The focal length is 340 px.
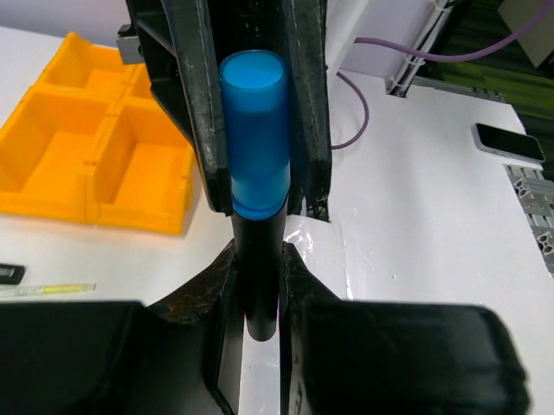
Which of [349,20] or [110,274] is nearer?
[349,20]

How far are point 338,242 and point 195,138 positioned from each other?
46.2 cm

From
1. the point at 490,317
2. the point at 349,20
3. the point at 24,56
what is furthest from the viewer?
the point at 24,56

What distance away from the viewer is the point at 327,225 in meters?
0.525

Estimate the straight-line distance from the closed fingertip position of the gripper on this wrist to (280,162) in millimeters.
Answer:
76

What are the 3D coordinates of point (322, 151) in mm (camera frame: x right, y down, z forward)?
(9, -12, 70)

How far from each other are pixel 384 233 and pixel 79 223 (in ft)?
1.464

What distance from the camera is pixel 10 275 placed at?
15.53 inches

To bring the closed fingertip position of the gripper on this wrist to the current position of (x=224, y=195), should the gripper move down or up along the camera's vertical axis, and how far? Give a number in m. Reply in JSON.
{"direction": "up", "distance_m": 0.020}

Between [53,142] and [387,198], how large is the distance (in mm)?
540

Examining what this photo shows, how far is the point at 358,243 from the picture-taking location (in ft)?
1.710

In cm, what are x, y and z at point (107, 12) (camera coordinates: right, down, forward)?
(-32.7, -38.4, 65.0)

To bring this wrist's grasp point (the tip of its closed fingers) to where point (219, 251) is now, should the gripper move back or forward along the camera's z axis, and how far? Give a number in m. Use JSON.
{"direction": "forward", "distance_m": 0.322}

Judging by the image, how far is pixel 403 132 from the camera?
2.232ft

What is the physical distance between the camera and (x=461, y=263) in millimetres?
535

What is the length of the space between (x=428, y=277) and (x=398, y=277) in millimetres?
49

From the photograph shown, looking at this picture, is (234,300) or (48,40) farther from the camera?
(48,40)

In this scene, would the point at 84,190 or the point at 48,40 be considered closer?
the point at 84,190

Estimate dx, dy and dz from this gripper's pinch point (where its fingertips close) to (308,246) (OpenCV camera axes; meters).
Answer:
(0.052, 0.036, 0.345)

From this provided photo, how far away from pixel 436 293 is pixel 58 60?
66.8 cm

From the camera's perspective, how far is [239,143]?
0.075 m

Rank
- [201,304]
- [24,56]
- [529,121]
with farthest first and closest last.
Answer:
[529,121] > [24,56] > [201,304]

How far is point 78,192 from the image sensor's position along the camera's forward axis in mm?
415

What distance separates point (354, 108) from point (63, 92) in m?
0.507

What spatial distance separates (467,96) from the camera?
79.4cm

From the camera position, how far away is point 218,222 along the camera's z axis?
1.625 feet

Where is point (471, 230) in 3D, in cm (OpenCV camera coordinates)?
(33.2, 3.4, 57.6)
